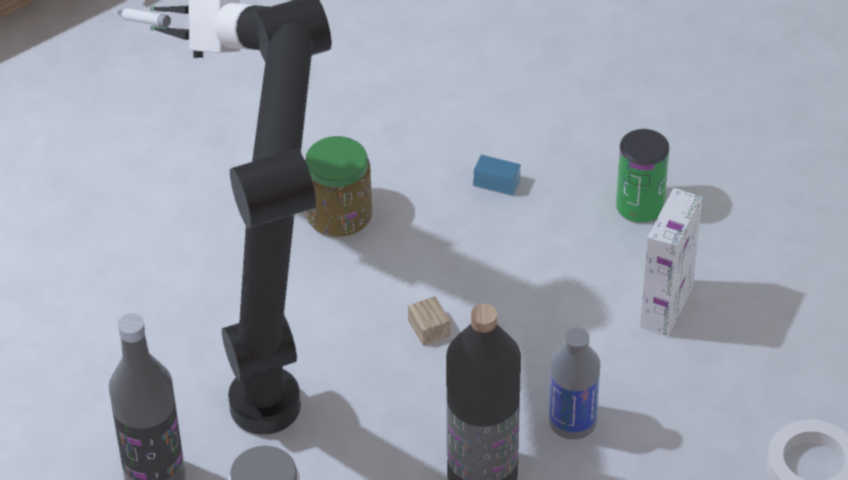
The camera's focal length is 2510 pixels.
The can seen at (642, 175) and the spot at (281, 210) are 2.5 feet apart.
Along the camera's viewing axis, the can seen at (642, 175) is 10.8 feet out.
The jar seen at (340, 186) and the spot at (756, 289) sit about 1.8 feet from each other.
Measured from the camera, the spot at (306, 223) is 11.1 feet away.
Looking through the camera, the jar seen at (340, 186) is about 10.8 feet away.
